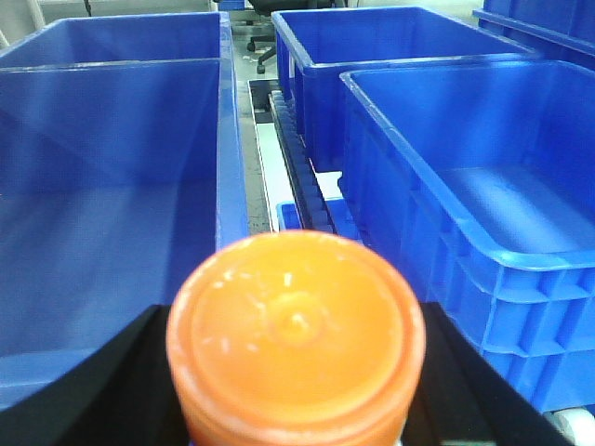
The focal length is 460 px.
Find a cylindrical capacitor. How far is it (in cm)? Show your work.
Position in the image: (295, 326)
Opposite edges: (166, 338), (425, 338)
Span in the image = 425 - 166 = 259 px
True span ≈ 4.8 cm
Depth = focal length × true span / span in the image = 460 × 4.8 / 259 = 8.5 cm
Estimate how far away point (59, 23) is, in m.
0.86
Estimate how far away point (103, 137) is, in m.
0.60
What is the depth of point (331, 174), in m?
0.71
